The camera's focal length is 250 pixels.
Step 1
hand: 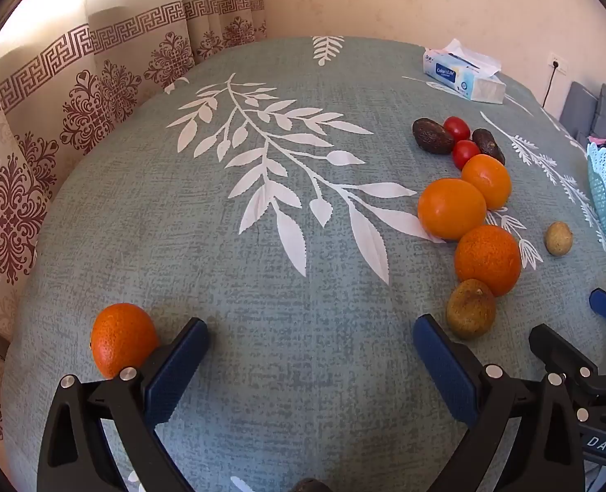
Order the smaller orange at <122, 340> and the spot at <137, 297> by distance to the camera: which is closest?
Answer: the smaller orange at <122, 340>
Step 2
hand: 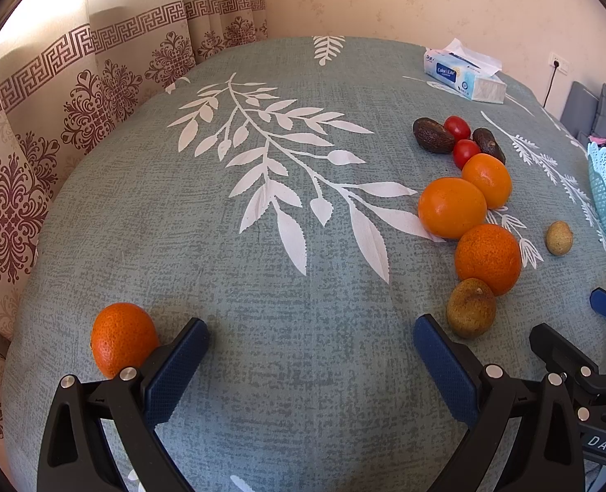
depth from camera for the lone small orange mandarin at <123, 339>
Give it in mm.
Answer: about 80 mm
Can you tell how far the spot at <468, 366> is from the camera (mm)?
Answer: about 65 mm
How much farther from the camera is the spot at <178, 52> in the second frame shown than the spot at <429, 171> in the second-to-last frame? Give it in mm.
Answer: 188 mm
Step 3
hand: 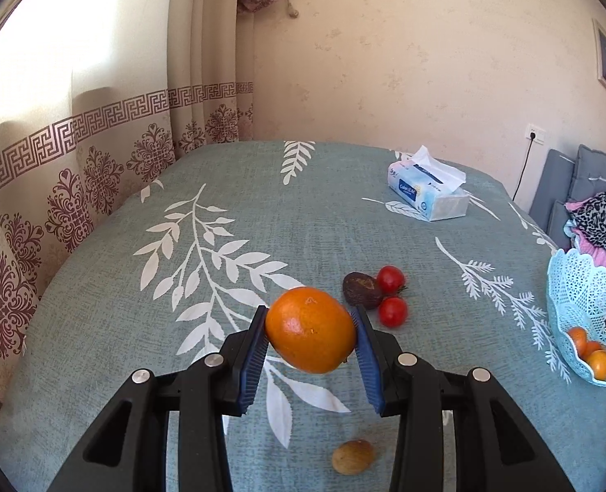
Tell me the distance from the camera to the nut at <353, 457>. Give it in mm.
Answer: about 109 mm
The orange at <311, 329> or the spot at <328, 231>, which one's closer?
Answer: the orange at <311, 329>
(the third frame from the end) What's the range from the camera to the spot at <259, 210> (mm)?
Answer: about 158 mm
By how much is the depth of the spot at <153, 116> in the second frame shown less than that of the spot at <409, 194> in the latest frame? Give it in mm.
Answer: 126 mm
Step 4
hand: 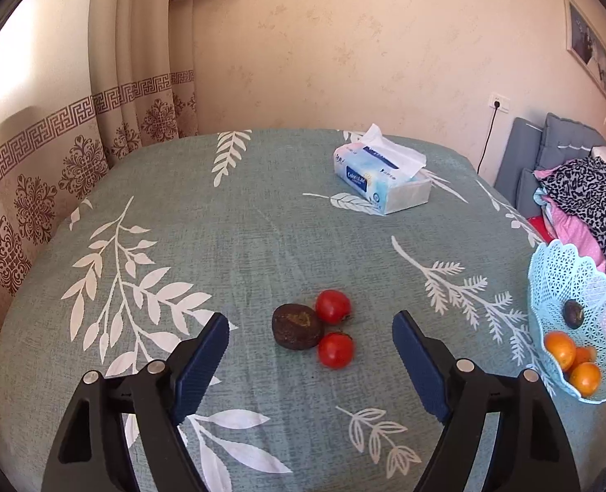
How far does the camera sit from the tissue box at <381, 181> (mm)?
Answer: about 294 mm
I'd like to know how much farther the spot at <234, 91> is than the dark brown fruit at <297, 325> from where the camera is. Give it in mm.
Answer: about 712 mm
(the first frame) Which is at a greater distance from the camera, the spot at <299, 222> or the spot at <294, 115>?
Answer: the spot at <294, 115>
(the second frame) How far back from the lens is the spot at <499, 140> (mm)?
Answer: about 206 mm
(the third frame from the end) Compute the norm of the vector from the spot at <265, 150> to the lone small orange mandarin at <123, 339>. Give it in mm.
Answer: about 170 mm
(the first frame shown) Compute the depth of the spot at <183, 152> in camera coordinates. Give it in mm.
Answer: about 200 mm
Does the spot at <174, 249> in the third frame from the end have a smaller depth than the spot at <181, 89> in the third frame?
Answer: yep
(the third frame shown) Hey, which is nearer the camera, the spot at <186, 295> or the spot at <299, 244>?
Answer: the spot at <186, 295>
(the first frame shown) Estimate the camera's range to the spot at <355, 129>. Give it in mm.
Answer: about 210 mm
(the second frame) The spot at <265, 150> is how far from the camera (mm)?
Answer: about 196 mm
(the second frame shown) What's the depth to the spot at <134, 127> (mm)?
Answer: about 236 mm
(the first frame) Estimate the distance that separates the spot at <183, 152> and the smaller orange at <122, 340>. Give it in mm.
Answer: about 176 mm
